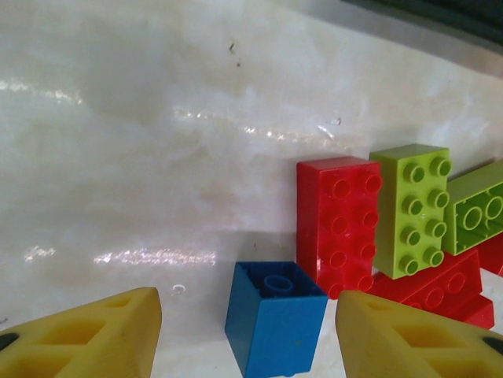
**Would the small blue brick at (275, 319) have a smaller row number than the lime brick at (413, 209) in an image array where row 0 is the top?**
No

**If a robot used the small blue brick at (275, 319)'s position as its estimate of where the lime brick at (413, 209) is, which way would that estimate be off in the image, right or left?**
Left

